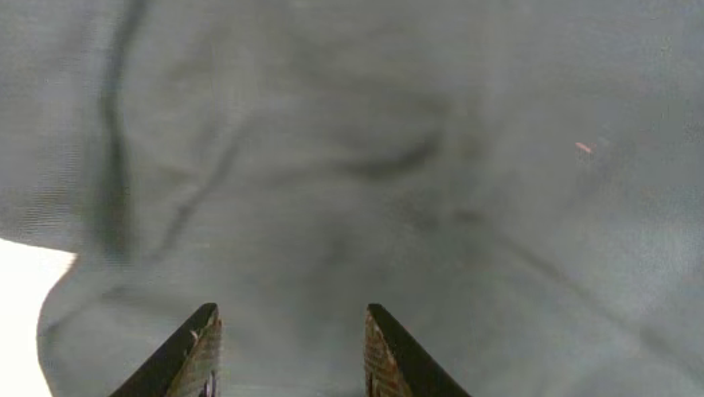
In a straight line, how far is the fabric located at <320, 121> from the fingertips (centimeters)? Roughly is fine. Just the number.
14
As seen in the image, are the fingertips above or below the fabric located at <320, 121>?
below
